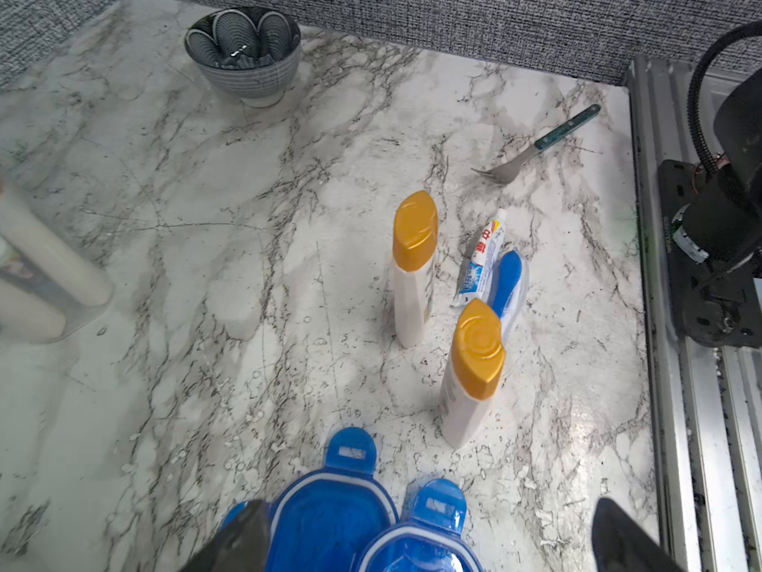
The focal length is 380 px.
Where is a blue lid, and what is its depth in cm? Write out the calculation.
Location: (332, 511)
Edge pixels: (274, 504), (360, 551)
Apparent size = √((360 − 274)² + (551 − 504)²) = 98 px
Physical size ≈ 5.7 cm
Depth = focal length × physical size / apparent size = 380 × 5.7 / 98 = 22.1 cm
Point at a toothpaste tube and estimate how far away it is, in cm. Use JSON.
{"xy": [476, 282], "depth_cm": 30.4}
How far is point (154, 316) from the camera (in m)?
0.288
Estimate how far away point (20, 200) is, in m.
0.225
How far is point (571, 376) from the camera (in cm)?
28.9
